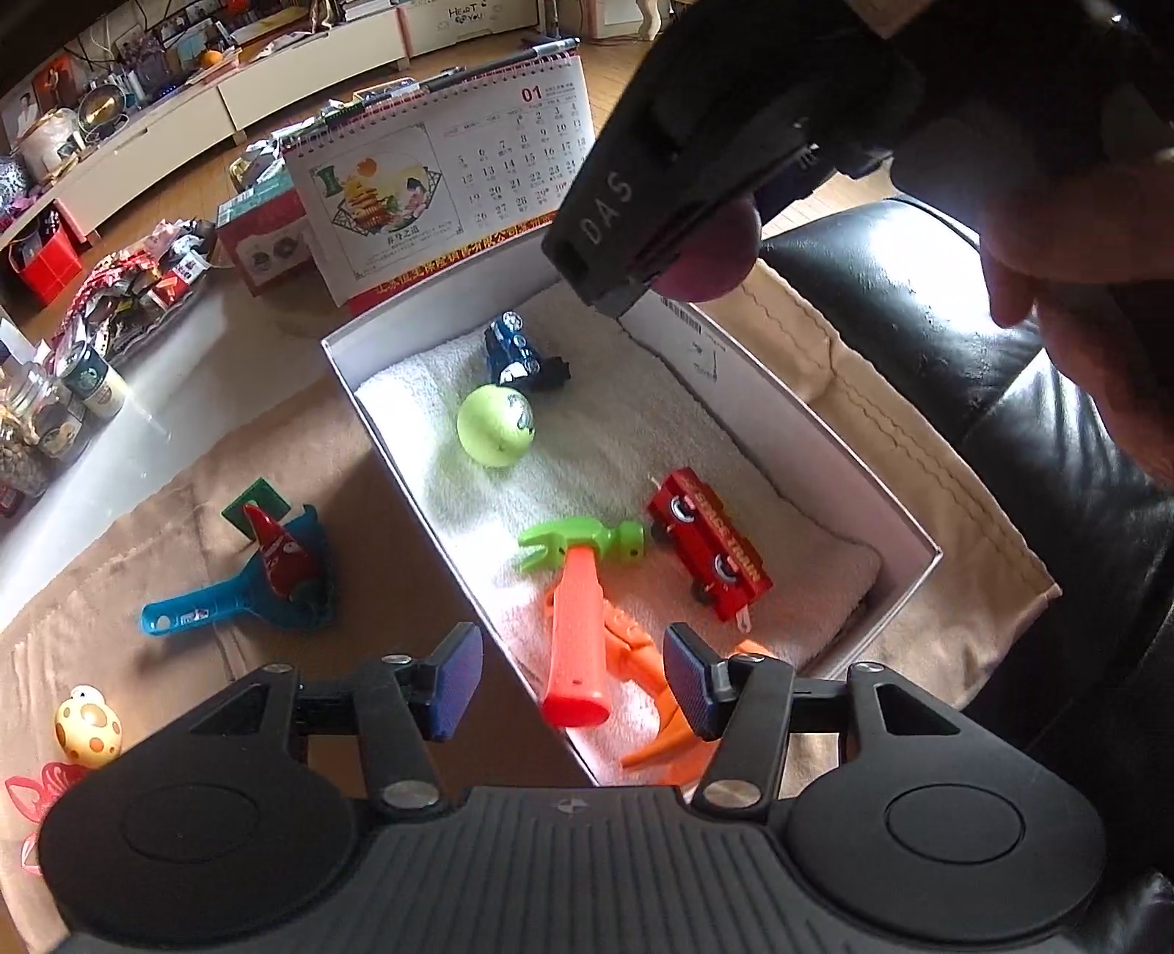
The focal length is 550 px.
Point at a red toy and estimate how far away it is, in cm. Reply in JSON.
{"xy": [719, 558], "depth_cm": 28.2}
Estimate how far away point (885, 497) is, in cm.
24.0
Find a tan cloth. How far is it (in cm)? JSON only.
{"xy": [401, 601], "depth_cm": 35.0}
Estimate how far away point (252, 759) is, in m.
0.060
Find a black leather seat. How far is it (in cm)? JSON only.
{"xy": [1021, 432], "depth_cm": 30.5}
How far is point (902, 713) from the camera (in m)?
0.077
